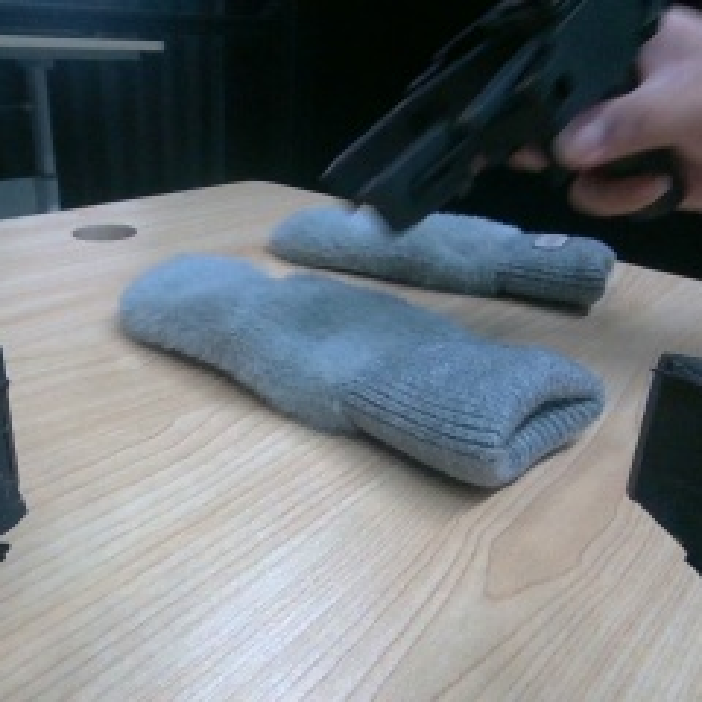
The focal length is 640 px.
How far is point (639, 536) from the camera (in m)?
0.20
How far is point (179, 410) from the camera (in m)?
0.26
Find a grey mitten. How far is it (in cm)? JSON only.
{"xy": [370, 367], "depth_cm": 24.7}
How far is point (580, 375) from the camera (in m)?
0.23
